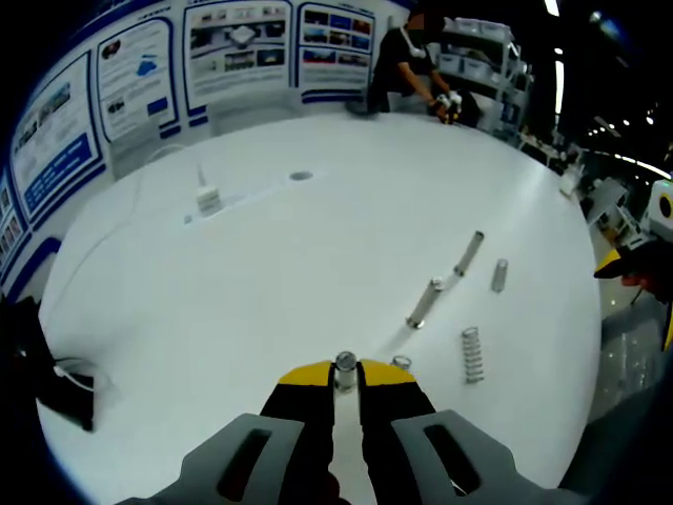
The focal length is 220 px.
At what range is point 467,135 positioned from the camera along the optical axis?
0.952 meters

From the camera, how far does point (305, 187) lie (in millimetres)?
353

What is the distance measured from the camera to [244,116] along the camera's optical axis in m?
0.713

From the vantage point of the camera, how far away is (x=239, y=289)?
206 mm

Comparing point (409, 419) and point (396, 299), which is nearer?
point (409, 419)

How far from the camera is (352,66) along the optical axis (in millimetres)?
1749

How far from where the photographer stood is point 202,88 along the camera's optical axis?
1125 millimetres

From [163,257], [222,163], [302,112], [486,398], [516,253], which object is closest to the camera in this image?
[486,398]

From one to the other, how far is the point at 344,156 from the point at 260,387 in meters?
0.467

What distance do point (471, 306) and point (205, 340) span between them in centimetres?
26.2

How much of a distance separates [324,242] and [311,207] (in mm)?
76

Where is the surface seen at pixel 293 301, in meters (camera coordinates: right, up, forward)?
(-0.043, -0.040, 0.201)

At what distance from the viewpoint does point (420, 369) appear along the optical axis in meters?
0.158

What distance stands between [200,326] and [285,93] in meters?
0.978

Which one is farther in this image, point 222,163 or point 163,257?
point 222,163

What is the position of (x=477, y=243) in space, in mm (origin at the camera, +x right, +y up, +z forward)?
(141, 15, 197)

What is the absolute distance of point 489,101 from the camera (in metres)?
1.998

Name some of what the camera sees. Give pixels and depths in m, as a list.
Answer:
- pin [345,363]: 0.108 m
